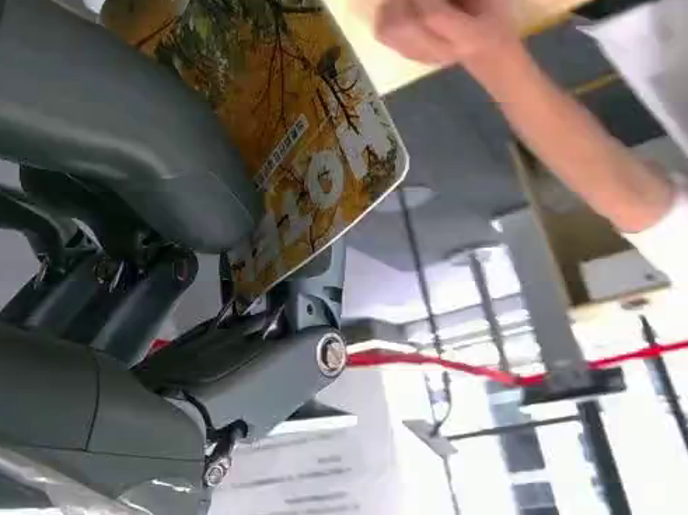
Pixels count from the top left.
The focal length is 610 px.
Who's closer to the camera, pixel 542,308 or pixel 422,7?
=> Pixel 422,7
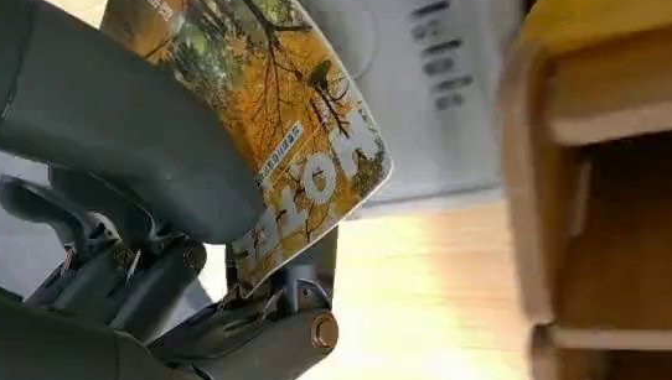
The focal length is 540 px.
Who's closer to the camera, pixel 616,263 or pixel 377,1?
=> Pixel 616,263
